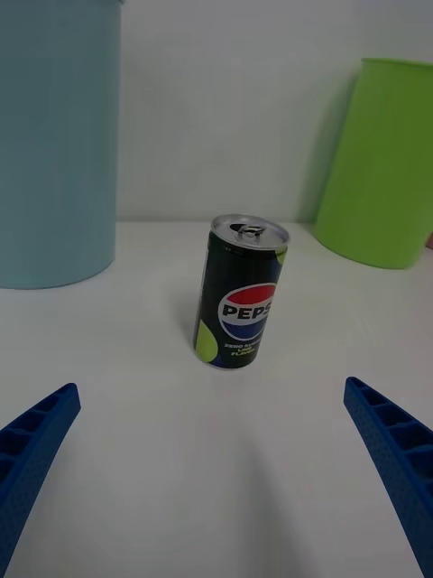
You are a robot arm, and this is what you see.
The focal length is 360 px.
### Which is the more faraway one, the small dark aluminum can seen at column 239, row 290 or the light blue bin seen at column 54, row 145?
Probably the light blue bin.

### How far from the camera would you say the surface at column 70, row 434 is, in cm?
20.1 cm or so.

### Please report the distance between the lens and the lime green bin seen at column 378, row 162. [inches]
Around 16.2 in.

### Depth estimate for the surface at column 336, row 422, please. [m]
0.235 m from the camera.

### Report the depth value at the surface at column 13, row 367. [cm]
Its depth is about 24.0 cm.

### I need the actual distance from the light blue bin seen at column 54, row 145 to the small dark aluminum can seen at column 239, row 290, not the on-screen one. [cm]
Just about 17.7 cm.

